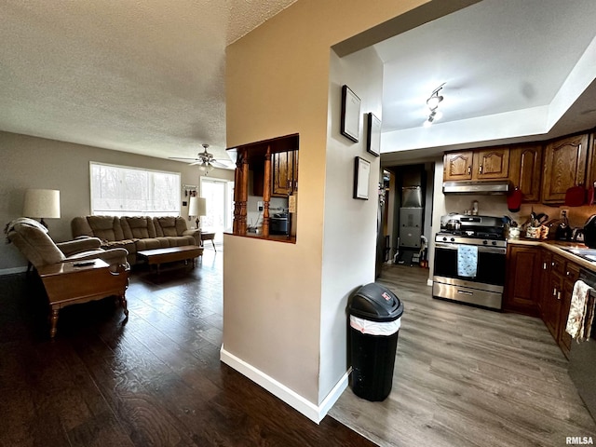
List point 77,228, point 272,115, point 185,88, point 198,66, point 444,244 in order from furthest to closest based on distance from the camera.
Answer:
point 77,228 → point 444,244 → point 185,88 → point 198,66 → point 272,115

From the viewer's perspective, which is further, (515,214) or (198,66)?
(515,214)

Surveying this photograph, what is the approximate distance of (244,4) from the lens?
150cm

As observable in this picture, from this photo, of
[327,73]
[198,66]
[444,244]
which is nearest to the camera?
[327,73]

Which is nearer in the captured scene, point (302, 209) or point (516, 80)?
point (302, 209)

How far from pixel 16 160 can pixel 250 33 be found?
5334 mm

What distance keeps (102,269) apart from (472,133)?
4.88 meters

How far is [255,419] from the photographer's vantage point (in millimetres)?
1444

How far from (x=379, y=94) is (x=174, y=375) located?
276 centimetres

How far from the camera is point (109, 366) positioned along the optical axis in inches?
73.9

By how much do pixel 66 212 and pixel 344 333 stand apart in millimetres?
6041

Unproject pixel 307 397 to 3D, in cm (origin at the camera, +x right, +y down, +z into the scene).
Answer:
(6, 108, 149)

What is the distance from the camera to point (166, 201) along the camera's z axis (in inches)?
251

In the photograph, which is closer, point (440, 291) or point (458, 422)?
point (458, 422)

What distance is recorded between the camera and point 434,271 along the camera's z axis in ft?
11.6

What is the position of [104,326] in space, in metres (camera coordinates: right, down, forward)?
(-2.04, 1.09, 2.53)

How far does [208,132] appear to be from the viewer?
13.6ft

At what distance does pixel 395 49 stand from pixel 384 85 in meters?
0.57

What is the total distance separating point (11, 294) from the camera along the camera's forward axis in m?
3.33

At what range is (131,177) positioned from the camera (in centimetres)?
573

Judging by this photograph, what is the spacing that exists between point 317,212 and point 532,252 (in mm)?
3219

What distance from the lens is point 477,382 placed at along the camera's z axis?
1.80m

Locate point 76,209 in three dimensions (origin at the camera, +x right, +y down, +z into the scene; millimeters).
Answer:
(-4605, -301, 4980)
